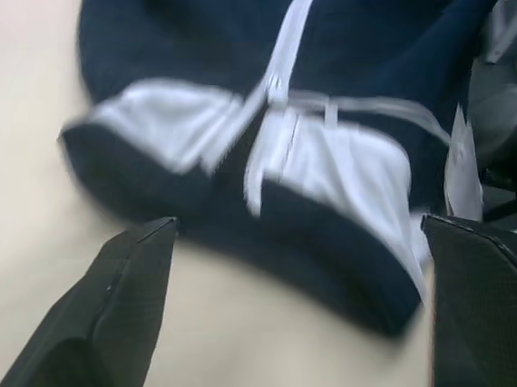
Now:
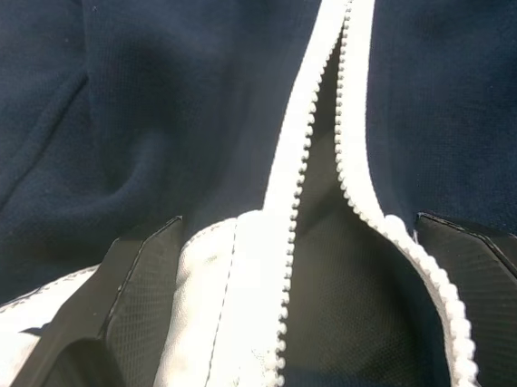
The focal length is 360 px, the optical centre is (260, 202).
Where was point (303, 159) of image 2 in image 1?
[244, 122]
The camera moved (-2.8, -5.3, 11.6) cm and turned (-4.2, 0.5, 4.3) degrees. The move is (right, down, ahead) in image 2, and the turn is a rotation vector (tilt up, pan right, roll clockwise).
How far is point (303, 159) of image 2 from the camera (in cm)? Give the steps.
Same point in image 1: (244, 122)
Lens distortion: small
Without the rotation = (244, 122) rotated by (4.2, -0.5, -4.3) degrees = (233, 95)
Parallax in x = 233 - 303 = -70 px
Pixels from centre = 233 - 260 = -27 px
Depth = (focal length * move right - pixels from centre * move ahead) / parallax = (360 * (-2.8) - (-27) * 11.6) / (-70) = (-1008 - (-313.2)) / (-70) = -694.8 / (-70) = 9.9 cm
